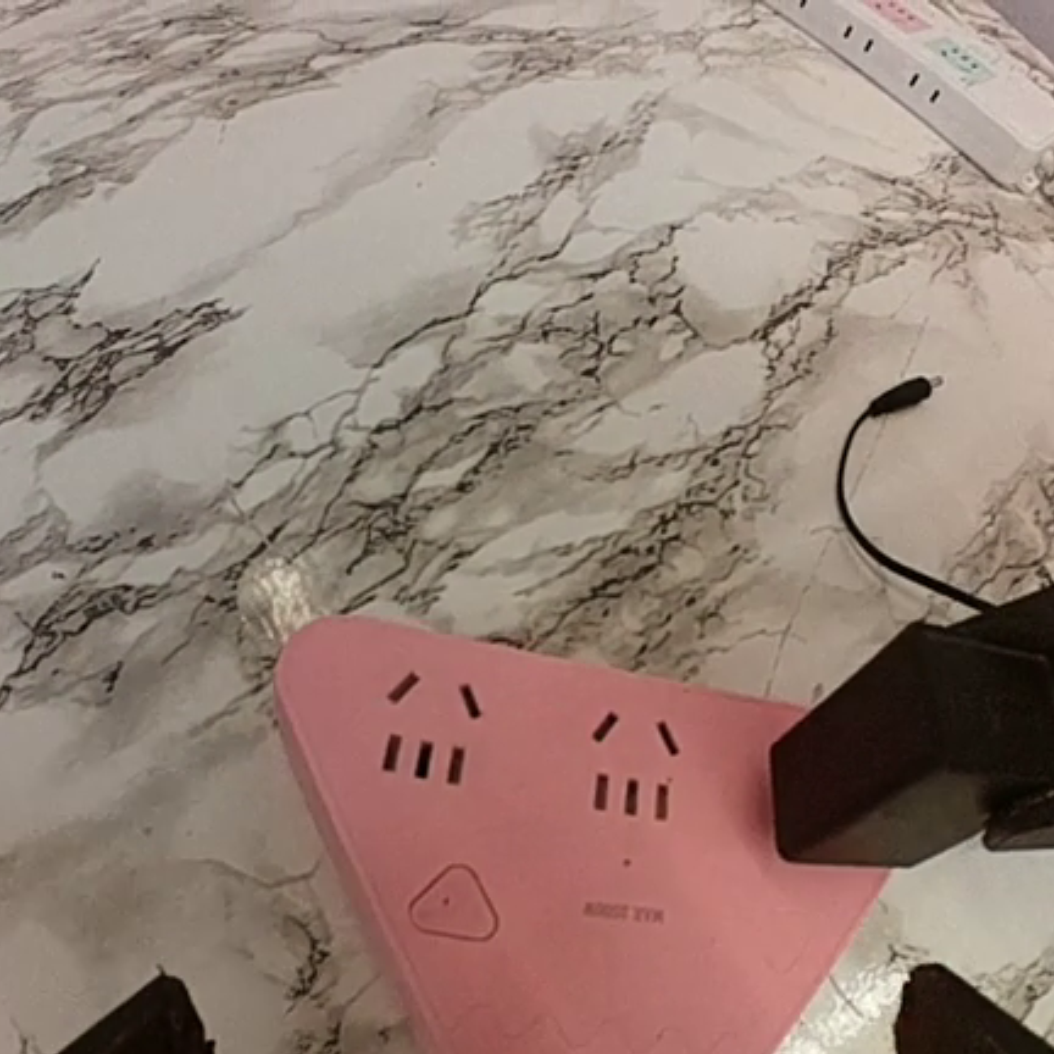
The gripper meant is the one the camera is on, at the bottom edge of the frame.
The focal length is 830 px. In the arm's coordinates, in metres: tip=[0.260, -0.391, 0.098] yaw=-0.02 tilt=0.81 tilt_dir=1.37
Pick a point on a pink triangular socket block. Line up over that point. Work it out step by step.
Pink triangular socket block: at (601, 940)
Going straight down, the gripper lands at: (501, 993)
Error right in the image ≈ 0.019 m
Error up in the image ≈ 0.009 m
Image right, in the arm's axes = (cos(yaw), sin(yaw)) = (cos(-0.02), sin(-0.02)) = (1.000, -0.020)
Image up, in the arm's axes = (-sin(yaw), cos(yaw)) = (0.020, 1.000)
Move = error right × image right + error up × image up = 0.019 × (1.000, -0.020) + 0.009 × (0.020, 1.000) = (0.019, 0.009) m
New position = tip + move = (0.260, -0.391) + (0.019, 0.009) = (0.279, -0.382) m
Distance to move = √(0.019² + 0.009²) = 0.021 m
Lined up to begin with (within 0.02 m)? 0.021 ≥ 0.02, so no
